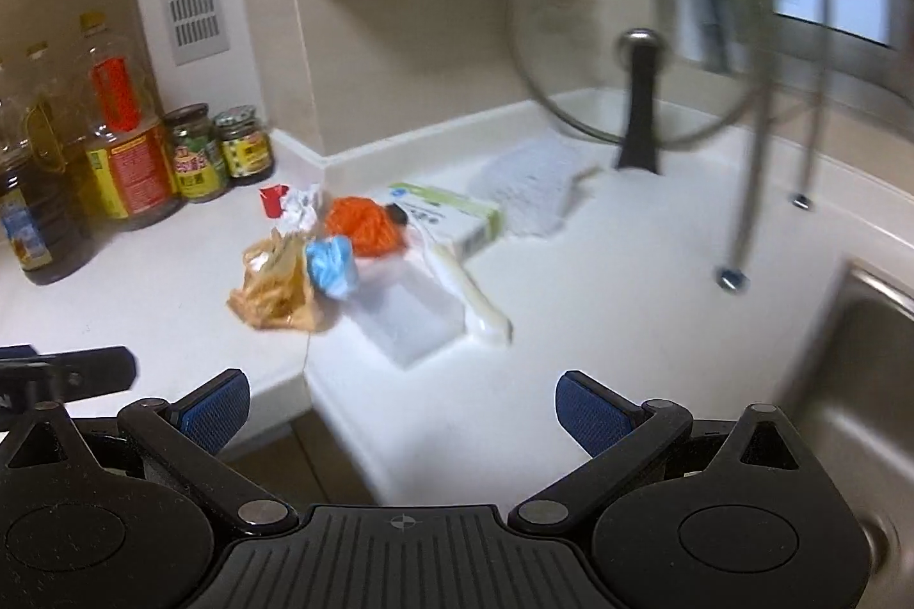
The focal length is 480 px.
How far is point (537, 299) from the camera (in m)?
0.355
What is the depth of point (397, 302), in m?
0.374
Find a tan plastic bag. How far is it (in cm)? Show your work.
Pixel: (276, 295)
Endpoints: (274, 328), (279, 234)
Apparent size = sqrt((279 - 274)^2 + (328 - 234)^2) = 94 px
Real size ≈ 7.1 cm
Distance from the camera = focal length * real size / apparent size = 480 * 7.1 / 94 = 36.3 cm
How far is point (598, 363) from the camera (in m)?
0.291
